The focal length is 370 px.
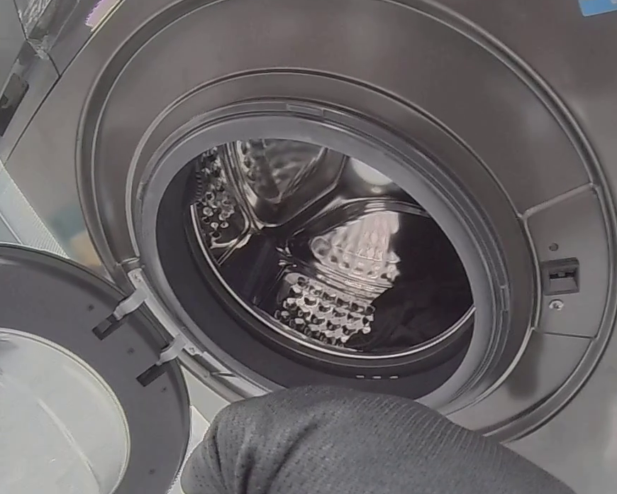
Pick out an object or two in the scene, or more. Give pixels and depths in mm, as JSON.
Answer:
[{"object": "drum", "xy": [328, 259], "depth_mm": 651}]

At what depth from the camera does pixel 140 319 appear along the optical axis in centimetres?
37.7

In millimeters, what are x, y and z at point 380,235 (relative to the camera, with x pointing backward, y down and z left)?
(-582, -19, -114)

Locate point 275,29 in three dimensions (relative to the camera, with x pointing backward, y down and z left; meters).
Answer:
(-0.181, -0.116, 0.015)

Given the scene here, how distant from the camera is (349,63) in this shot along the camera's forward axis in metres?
0.18

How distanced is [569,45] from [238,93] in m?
0.17

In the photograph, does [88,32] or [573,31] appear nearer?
[573,31]

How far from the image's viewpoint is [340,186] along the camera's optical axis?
1.796 feet

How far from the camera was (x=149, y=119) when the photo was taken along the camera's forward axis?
249mm

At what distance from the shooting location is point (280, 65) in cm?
19.5

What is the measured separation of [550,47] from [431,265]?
0.44 m

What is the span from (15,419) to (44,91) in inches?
12.89

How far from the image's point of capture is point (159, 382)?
0.38 m

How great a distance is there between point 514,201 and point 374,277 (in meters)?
0.44

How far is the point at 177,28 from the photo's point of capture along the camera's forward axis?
0.639ft

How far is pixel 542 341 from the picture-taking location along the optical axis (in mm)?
225

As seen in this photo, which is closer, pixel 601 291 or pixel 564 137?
pixel 564 137

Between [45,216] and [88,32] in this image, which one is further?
[45,216]
